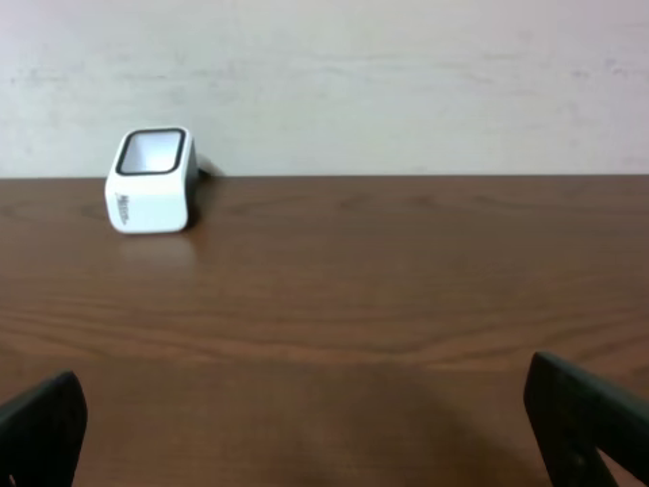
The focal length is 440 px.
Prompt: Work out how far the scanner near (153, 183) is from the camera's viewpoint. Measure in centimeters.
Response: It's roughly 45.4 cm from the lens.

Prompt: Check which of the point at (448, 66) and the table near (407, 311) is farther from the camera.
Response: The point at (448, 66).

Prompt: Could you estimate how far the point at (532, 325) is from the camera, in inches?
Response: Estimated at 14.0 in.

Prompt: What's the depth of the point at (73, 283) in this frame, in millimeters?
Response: 404 mm.

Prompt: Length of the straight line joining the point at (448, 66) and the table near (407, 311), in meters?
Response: It's about 0.320 m.

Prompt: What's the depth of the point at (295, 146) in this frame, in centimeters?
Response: I'd say 59.2 cm.

